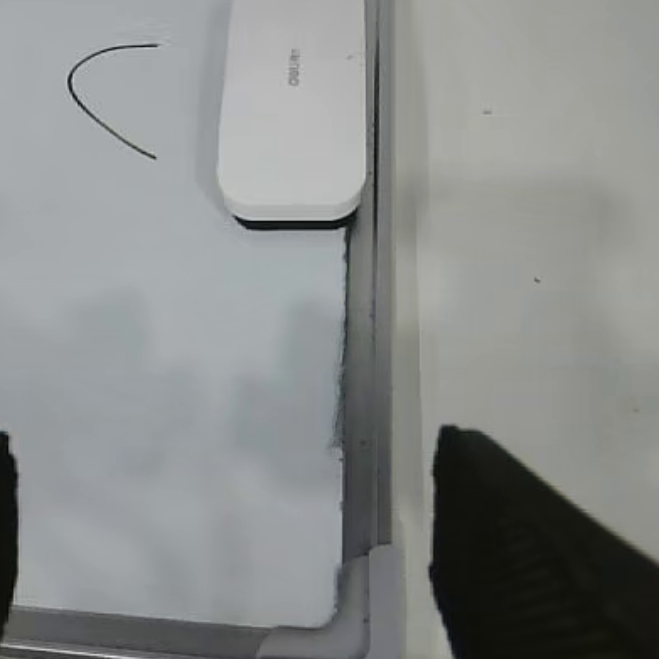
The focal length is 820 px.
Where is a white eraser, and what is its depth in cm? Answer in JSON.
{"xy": [294, 107], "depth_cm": 34.6}
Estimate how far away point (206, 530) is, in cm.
28.7
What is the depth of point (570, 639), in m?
0.08
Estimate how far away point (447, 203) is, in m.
0.36
